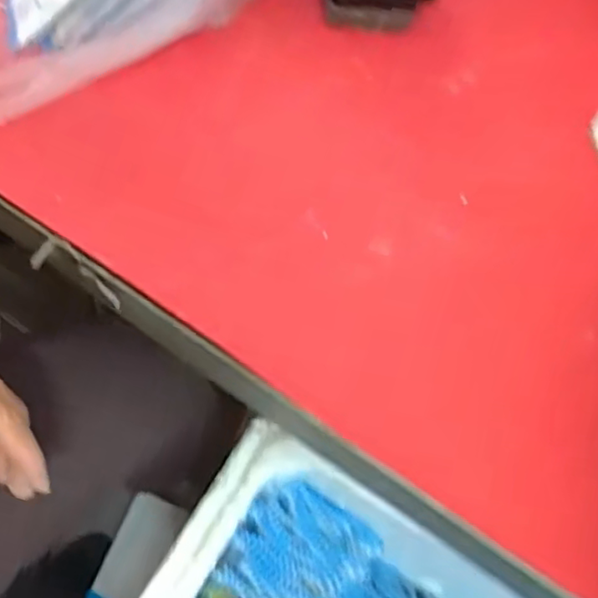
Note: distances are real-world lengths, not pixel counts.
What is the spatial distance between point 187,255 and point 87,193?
0.062 m

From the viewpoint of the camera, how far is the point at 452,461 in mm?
327

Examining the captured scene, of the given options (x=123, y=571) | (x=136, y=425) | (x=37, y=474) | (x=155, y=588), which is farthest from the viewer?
(x=123, y=571)

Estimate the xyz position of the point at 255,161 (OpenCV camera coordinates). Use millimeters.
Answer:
(-25, -71, 351)

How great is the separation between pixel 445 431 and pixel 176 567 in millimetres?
171

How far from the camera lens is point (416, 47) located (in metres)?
0.406

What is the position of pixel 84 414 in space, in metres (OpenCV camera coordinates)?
(-0.147, 0.079, 0.423)

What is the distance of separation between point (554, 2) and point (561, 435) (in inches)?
10.85

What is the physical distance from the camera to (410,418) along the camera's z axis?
0.328 meters

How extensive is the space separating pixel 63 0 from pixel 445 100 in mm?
213

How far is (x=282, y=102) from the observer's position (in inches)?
14.85

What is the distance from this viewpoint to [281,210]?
0.337 m

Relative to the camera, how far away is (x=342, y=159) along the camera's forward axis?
0.357 metres

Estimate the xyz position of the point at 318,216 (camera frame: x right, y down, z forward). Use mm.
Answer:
(7, -40, 339)

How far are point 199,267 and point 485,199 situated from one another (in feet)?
0.489

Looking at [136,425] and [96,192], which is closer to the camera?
[96,192]

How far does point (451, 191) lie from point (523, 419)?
0.118 metres

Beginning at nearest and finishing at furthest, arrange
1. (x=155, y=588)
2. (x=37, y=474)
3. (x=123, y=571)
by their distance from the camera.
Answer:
1. (x=37, y=474)
2. (x=155, y=588)
3. (x=123, y=571)

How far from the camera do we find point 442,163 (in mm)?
360

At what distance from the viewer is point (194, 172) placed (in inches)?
13.48

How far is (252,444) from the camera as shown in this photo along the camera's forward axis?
40.0 cm

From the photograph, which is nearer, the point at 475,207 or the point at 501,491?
the point at 501,491
